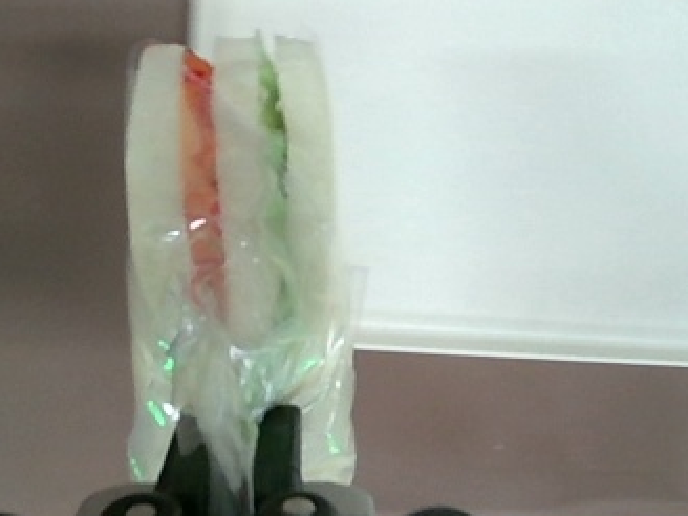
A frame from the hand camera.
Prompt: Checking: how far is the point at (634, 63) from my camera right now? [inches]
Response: It's roughly 15.1 inches from the lens.

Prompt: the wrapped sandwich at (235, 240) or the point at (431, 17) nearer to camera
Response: Looks like the wrapped sandwich at (235, 240).

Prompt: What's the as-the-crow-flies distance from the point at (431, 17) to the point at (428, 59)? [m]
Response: Just about 0.020 metres.

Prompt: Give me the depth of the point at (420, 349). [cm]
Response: 45.2 centimetres from the camera.

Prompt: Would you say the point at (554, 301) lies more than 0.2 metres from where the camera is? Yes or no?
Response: yes

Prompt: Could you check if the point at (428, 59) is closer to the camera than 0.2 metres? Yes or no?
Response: no

